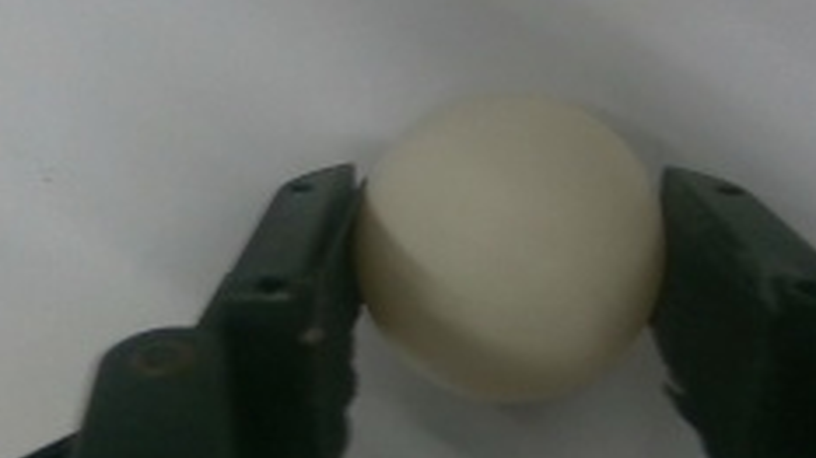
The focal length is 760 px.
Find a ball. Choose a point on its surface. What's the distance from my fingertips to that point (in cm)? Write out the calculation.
Where the fingertips would meet: at (489, 246), depth: about 11.2 cm
Ball: at (509, 218), depth: about 8.4 cm
Forward = object depth - fingertip depth = 8.4 - 11.2 = -2.8 cm
Right of the fingertips: about 0.0 cm
Down from the fingertips: about -0.5 cm
Straight-line distance = sqrt(forward^2 + right^2 + down^2) = sqrt((-2.8)^2 + 0.0^2 + (-0.5)^2) = 2.8 cm
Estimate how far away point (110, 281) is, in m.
0.116
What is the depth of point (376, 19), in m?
0.122
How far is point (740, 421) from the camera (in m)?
0.075
